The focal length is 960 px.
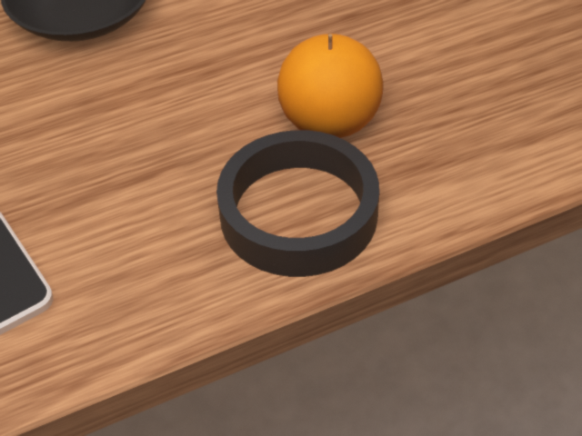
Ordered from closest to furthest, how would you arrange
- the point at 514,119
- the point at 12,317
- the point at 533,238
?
1. the point at 12,317
2. the point at 533,238
3. the point at 514,119

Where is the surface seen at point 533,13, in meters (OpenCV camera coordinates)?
(0.175, -0.148, 0.693)

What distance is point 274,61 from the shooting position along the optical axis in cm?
66.6

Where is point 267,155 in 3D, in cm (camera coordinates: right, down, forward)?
(-1.4, -3.8, 58.4)

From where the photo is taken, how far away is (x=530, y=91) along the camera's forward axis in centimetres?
63.9

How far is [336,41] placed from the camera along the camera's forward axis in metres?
0.584

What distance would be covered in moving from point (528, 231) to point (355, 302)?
117mm

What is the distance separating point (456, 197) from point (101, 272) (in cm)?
21.5

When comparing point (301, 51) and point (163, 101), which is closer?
point (301, 51)

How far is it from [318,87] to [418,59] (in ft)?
0.399

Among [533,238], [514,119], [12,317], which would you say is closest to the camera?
[12,317]

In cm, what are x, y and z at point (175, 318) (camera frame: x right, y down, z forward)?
(-6.4, 5.5, 52.9)

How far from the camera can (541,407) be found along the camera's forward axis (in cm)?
149.1

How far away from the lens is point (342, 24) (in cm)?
69.1

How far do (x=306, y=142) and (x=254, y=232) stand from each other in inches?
3.05

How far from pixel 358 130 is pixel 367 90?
0.031 meters

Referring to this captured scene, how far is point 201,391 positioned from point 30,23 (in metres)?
0.938

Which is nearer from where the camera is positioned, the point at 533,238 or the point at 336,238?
the point at 336,238

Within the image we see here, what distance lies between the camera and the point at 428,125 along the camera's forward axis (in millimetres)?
621

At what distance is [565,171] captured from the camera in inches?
23.29

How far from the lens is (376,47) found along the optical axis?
673mm

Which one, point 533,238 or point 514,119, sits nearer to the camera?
point 533,238

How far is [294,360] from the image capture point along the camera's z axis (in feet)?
5.115
